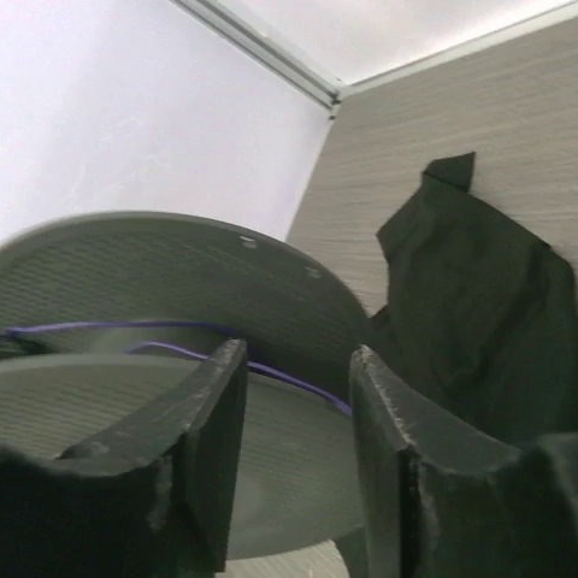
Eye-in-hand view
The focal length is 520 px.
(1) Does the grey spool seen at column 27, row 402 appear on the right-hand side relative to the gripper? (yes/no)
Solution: no
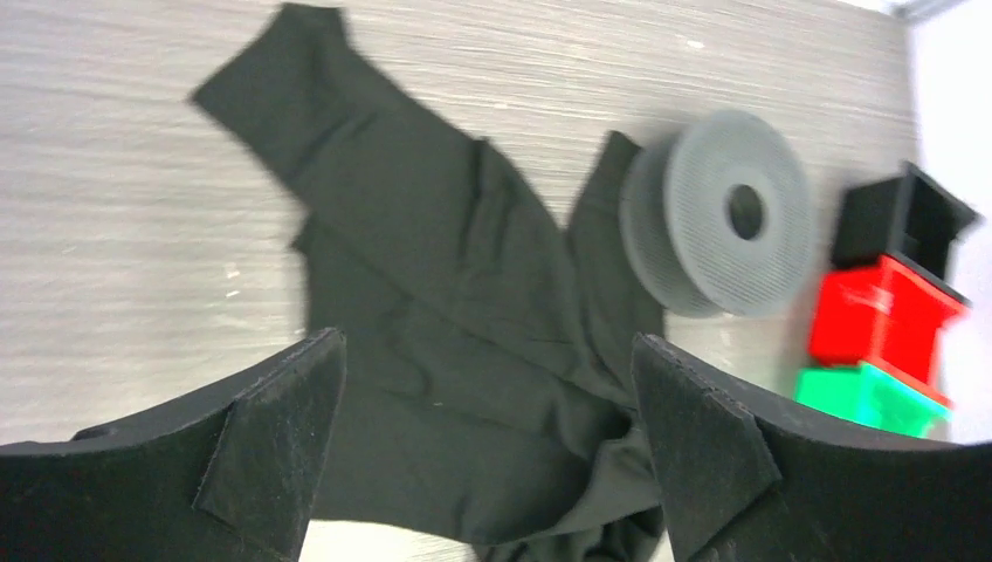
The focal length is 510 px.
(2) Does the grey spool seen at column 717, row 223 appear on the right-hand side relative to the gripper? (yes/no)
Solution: yes
